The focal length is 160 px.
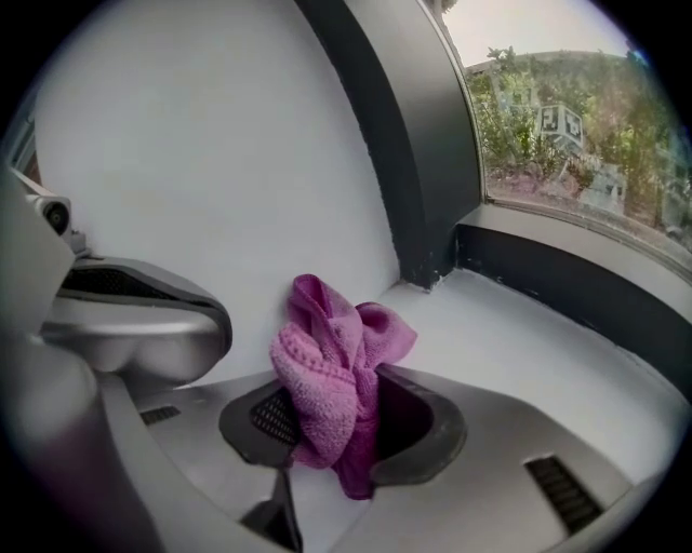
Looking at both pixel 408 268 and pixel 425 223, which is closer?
pixel 425 223

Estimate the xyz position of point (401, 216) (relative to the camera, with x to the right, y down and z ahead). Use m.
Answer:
(0.047, -0.054, 0.127)

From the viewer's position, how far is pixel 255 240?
0.346 feet

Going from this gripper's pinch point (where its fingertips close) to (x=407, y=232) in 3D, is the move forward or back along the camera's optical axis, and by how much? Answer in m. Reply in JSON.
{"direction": "forward", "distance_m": 0.027}

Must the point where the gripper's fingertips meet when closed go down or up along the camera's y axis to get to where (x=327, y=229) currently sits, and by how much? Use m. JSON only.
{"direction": "up", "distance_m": 0.094}

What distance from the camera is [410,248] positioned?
141mm

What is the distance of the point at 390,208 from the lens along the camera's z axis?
0.13 meters

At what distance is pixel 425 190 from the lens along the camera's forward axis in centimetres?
10.0

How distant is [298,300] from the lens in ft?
0.33

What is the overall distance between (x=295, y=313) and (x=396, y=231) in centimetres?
11.2

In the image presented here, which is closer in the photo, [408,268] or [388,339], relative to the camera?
[388,339]

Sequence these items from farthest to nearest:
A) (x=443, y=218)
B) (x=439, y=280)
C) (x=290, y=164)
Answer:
(x=439, y=280), (x=443, y=218), (x=290, y=164)

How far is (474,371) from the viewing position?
85 millimetres

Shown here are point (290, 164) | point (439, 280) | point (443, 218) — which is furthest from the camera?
point (439, 280)

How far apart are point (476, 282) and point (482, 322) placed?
0.05 meters

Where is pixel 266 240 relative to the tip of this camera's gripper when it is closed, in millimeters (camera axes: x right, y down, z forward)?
(-50, -82, 2)

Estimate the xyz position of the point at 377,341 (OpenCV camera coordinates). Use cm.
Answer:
(2.0, 3.7, 9.5)

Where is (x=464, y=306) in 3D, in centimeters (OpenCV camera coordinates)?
(10.4, 2.2, 12.4)

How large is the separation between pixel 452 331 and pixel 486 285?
0.06m

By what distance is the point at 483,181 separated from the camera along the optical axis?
0.436 feet

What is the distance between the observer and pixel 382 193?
129 millimetres

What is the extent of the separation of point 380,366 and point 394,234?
0.12 metres

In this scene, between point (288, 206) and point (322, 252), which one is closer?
point (288, 206)

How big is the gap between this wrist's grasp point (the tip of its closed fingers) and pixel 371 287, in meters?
0.08

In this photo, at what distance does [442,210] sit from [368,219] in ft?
0.21

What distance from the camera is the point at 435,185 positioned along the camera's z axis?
102mm
